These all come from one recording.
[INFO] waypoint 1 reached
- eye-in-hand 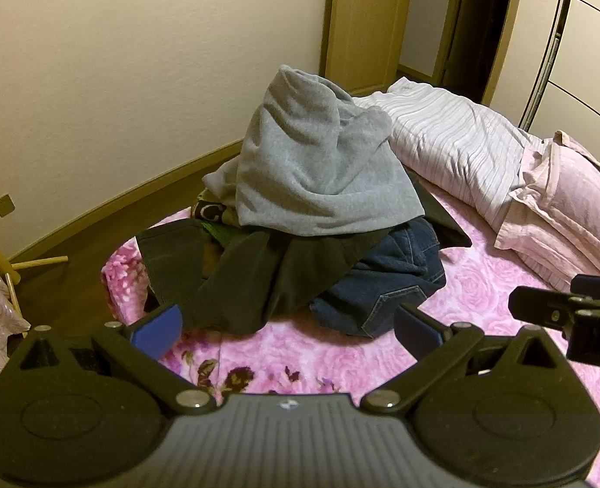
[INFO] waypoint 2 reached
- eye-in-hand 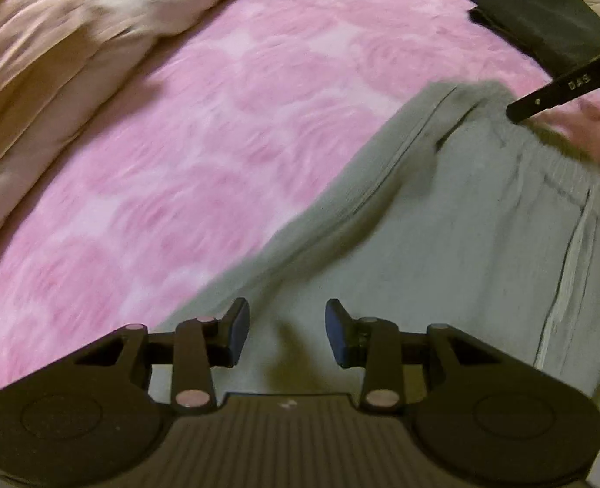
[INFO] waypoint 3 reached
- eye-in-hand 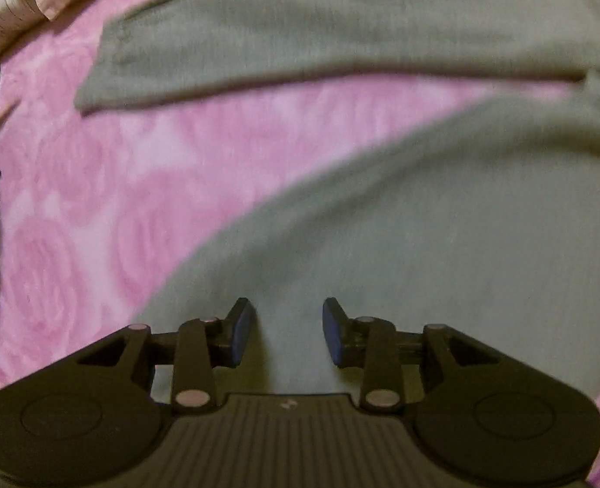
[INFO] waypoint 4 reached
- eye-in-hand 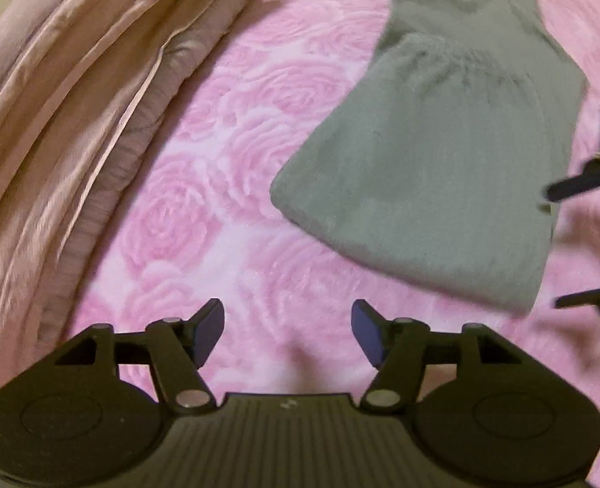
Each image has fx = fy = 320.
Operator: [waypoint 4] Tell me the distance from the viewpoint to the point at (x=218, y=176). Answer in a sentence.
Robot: The estimated depth of the point at (x=218, y=176) from the camera is 0.317 meters.
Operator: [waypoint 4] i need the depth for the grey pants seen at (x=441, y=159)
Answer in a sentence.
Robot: The camera is separated from the grey pants seen at (x=441, y=159) by 0.260 meters.
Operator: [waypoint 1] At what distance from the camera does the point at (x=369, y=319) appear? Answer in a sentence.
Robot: Seen from the camera, the point at (x=369, y=319) lies at a depth of 0.488 meters.
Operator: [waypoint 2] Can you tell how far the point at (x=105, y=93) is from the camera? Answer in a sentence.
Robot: The z-distance from the camera to the point at (x=105, y=93) is 0.289 meters.
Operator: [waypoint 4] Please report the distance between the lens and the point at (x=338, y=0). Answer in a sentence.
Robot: The point at (x=338, y=0) has a depth from the camera of 0.389 meters.
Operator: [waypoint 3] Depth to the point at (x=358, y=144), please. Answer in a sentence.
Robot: As far as I can tell, the point at (x=358, y=144) is 0.191 meters from the camera.
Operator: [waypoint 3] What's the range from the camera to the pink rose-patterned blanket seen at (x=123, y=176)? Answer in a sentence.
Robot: The pink rose-patterned blanket seen at (x=123, y=176) appears at a camera distance of 0.204 meters.
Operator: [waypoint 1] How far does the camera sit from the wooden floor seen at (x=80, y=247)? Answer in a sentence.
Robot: The estimated depth of the wooden floor seen at (x=80, y=247) from the camera is 1.252 meters.
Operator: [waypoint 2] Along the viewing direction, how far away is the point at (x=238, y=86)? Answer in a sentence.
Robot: Seen from the camera, the point at (x=238, y=86) lies at a depth of 0.290 meters.
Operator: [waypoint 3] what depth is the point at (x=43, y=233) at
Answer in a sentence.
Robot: Seen from the camera, the point at (x=43, y=233) lies at a depth of 0.199 meters.
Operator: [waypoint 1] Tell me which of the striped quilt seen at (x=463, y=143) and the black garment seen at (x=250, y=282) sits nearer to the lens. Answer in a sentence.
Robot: Comparing the striped quilt seen at (x=463, y=143) and the black garment seen at (x=250, y=282), the smaller distance from the camera belongs to the black garment.
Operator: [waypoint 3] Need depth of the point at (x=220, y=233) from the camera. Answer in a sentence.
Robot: Relative to the camera, the point at (x=220, y=233) sits at a depth of 0.179 meters.
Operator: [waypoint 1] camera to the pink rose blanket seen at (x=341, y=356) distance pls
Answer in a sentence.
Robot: The pink rose blanket seen at (x=341, y=356) appears at a camera distance of 0.522 meters.
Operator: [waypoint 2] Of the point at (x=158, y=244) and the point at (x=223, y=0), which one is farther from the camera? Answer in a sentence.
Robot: Comparing the point at (x=223, y=0) with the point at (x=158, y=244), the object at greater depth is the point at (x=223, y=0).
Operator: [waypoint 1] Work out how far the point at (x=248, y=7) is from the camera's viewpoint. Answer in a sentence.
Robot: The point at (x=248, y=7) lies at roughly 1.216 meters from the camera.
